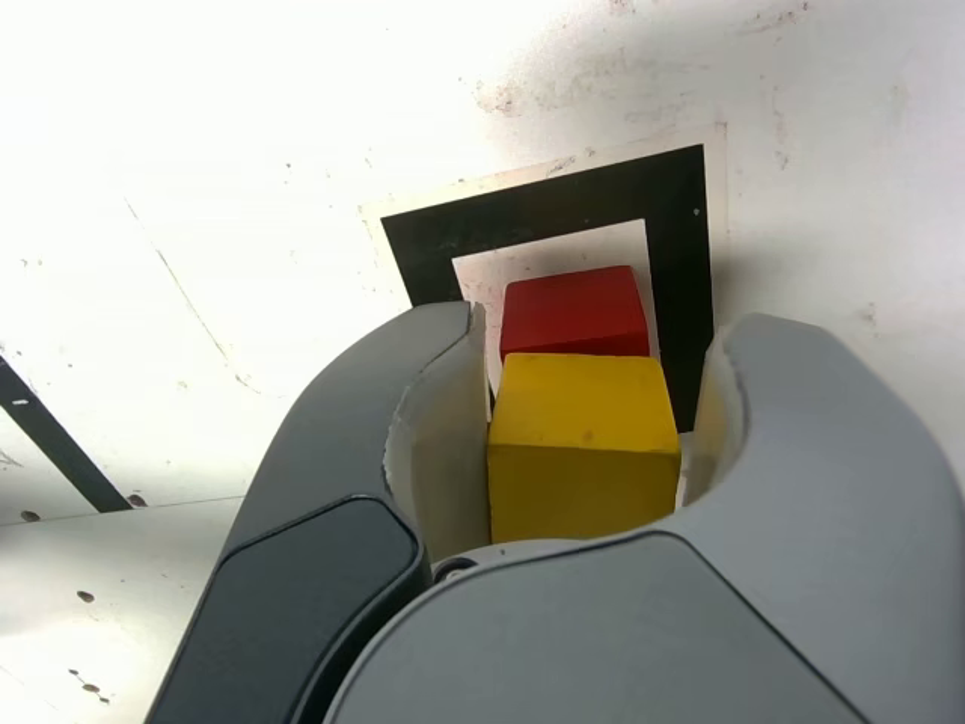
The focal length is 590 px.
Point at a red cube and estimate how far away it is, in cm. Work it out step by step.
Position in the image: (573, 311)
Opposite edges: (502, 318), (642, 310)
Span in the image = √((642 - 502)² + (318 - 310)²) = 140 px
Actual span ≈ 4.0 cm
Depth = focal length · actual span / span in the image = 590 · 4.0 / 140 = 16.9 cm
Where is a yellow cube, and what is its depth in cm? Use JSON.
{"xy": [581, 447], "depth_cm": 12.0}
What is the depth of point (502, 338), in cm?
16.3
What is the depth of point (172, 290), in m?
0.21
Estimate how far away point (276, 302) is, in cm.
20.6
